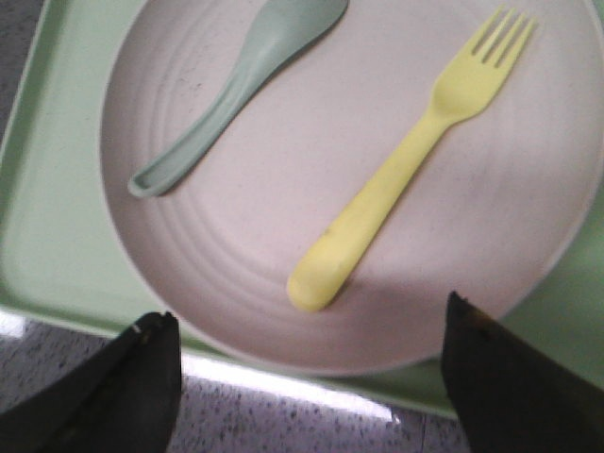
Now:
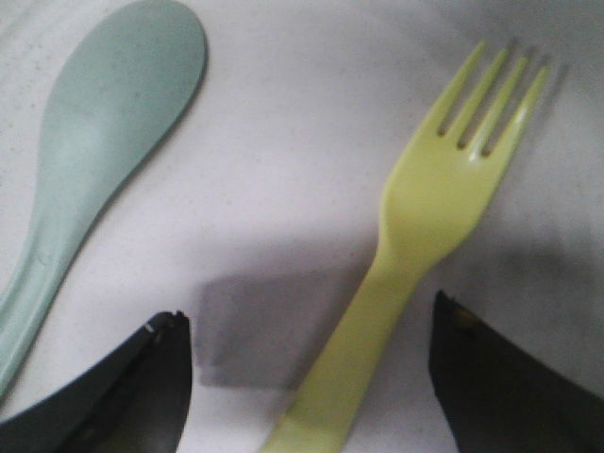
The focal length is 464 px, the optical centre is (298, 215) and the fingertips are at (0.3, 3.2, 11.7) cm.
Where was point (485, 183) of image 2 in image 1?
[495, 82]
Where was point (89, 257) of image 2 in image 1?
[254, 105]
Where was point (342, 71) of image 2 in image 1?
[422, 19]
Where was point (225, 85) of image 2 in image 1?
[354, 19]
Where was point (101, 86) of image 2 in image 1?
[294, 2]
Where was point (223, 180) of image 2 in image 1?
[341, 70]
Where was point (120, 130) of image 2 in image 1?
[297, 26]
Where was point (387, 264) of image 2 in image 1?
[429, 121]
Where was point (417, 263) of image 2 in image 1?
[447, 121]
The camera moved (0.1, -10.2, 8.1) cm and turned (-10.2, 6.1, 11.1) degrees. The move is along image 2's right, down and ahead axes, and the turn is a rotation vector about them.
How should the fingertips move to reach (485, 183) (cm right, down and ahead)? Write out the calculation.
Same point in image 1: (495, 82)
Lens distortion: small
Without the rotation = (495, 82) rotated by (10.2, -6.1, -11.1) degrees = (414, -39)
Disparity in y = -39 - 183 = -222 px
Pixels from centre = -39 - 215 = -254 px
Depth = (focal length × move down - pixels from centre × move ahead) / disparity = (464 × (-10.2) - (-254) × 8.1) / (-222) = (-4732.8 - (-2057.4)) / (-222) = -2675.4 / (-222) = 12.1 cm
Right of the camera = (x - centre x) × depth / focal length = (485 - 298) × 12.1 / 464 = 4.9 cm
Down from the camera = (y - centre y) × depth / focal length = (183 - 215) × 12.1 / 464 = -0.8 cm
From the fingertips = (right, down, depth) - fingertips = (4.9, -0.8, 12.1) - (0.3, 3.2, 11.7) = (4.6, -4.0, 0.4) cm
Would the fingertips close on that exact spot? no
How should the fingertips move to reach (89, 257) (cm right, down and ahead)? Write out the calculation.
Same point in image 1: (254, 105)
Lens distortion: small
Without the rotation = (254, 105) rotated by (10.2, -6.1, -11.1) degrees = (169, 27)
Disparity in y = 27 - 257 = -230 px
Pixels from centre = 27 - 215 = -188 px
Depth = (focal length × move down - pixels from centre × move ahead) / disparity = (464 × (-10.2) - (-188) × 8.1) / (-230) = (-4732.8 - (-1522.8)) / (-230) = -3210 / (-230) = 14.0 cm
Right of the camera = (x - centre x) × depth / focal length = (89 - 298) × 14.0 / 464 = -6.3 cm
Down from the camera = (y - centre y) × depth / focal length = (257 - 215) × 14.0 / 464 = 1.3 cm
From the fingertips = (right, down, depth) - fingertips = (-6.3, 1.3, 14.0) - (0.3, 3.2, 11.7) = (-6.6, -1.9, 2.3) cm
Would the fingertips close on that exact spot? no
